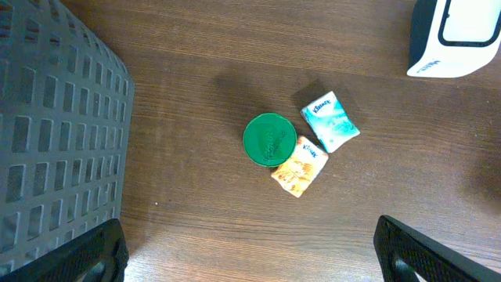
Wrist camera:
**Question:** Tell me: right or left, which way does the grey basket at pixel <66, 84> have to move to be centred across the width of the photo?
**Answer:** Right

**Question:** Direction check: does moving the grey basket at pixel <66, 84> to the green lid at pixel <270, 137> mean going left or right in the image?
**Answer:** Right

**Question:** Is the green lid at pixel <270, 137> wider than a width of 8.9 cm?
**Answer:** No

**Question:** If the robot picked up the teal packet at pixel <324, 114>, which horizontal direction would it need to carry it to reach the grey basket at pixel <66, 84>?
**Answer:** Left

**Question:** The grey basket at pixel <66, 84> is fixed. To meet it, should the teal packet at pixel <324, 114> go farther from the camera or closer to the camera? Reply with one of those two words.
**Answer:** Closer

**Question:** To get to the green lid at pixel <270, 137>, what vertical direction in the photo does the grey basket at pixel <66, 84> need to move in?
**Answer:** Down

**Question:** I'm curious, is the teal packet at pixel <324, 114> wider than 3.5 cm?
**Answer:** Yes

